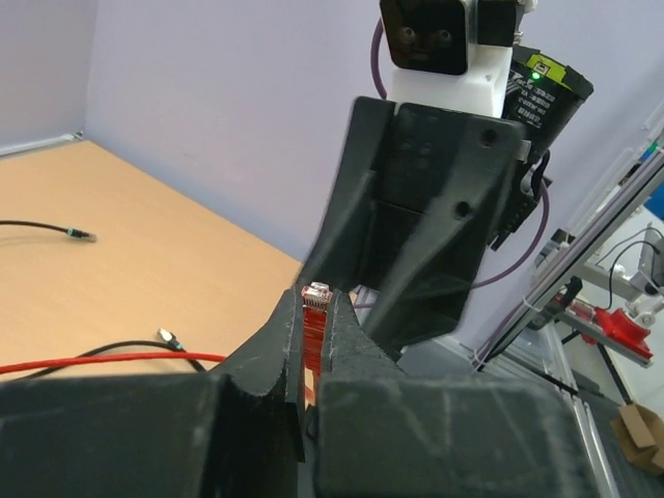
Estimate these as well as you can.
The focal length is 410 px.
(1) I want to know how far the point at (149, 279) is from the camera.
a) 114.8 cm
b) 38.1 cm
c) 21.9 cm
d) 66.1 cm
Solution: d
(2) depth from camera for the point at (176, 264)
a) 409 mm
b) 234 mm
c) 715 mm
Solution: c
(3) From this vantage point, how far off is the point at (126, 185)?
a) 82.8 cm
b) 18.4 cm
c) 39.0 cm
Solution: a
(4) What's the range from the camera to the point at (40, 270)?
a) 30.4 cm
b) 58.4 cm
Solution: b
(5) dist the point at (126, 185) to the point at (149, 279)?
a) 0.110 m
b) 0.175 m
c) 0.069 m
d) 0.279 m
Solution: d
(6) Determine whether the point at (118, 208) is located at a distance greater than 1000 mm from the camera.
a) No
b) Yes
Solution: a
